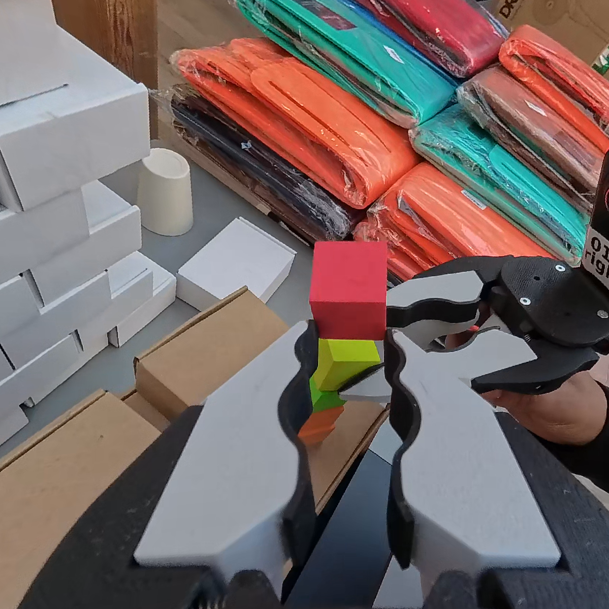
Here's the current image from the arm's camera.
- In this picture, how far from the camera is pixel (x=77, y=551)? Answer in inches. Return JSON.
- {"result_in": 2.5}
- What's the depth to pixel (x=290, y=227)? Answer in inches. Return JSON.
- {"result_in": 30.3}
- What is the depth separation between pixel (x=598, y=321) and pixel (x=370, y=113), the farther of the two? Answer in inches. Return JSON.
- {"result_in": 20.7}
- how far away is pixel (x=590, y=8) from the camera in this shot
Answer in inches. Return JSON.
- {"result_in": 81.7}
